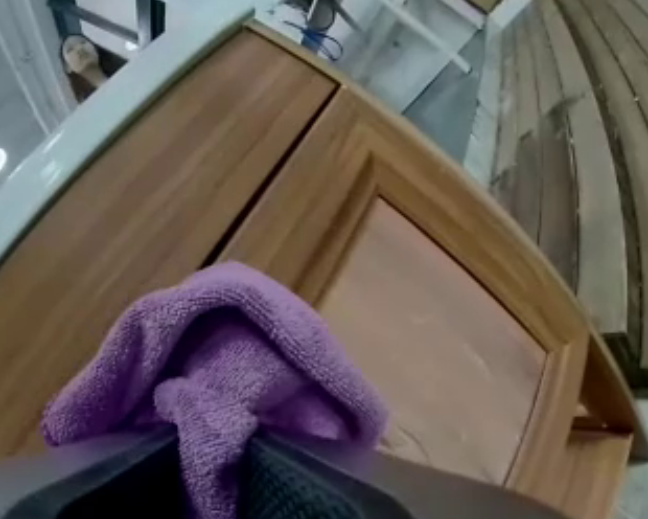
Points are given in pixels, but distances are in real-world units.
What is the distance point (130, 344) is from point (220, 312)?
0.032 metres

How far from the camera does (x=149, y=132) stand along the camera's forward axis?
0.130m

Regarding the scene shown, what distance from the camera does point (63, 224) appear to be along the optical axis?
0.102 m

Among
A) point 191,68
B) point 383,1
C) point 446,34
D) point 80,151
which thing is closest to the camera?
point 80,151

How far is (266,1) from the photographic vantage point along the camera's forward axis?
2.024 m

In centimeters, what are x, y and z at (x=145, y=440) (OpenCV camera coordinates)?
(-4.6, 5.0, 6.8)

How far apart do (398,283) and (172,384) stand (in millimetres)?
127

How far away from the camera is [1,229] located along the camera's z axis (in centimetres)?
8.6

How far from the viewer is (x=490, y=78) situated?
1201mm

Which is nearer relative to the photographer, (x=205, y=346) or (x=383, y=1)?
(x=205, y=346)

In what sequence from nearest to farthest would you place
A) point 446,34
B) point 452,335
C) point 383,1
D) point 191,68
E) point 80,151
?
1. point 80,151
2. point 191,68
3. point 452,335
4. point 383,1
5. point 446,34

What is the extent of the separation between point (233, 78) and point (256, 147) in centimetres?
4.9

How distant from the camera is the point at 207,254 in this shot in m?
0.127

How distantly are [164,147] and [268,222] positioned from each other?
6.2cm

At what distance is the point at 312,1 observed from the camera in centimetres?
129.2

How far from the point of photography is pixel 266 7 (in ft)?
6.810

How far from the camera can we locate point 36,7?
2.436 meters

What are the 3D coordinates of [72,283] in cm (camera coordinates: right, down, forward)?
(-9.9, 0.9, 9.8)

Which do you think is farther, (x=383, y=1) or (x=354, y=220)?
(x=383, y=1)

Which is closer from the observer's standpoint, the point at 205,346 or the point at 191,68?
the point at 205,346

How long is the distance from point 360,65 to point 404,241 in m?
2.164

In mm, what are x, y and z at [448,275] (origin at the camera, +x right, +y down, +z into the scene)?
(75, 9, 195)

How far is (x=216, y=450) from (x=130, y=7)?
4402 millimetres
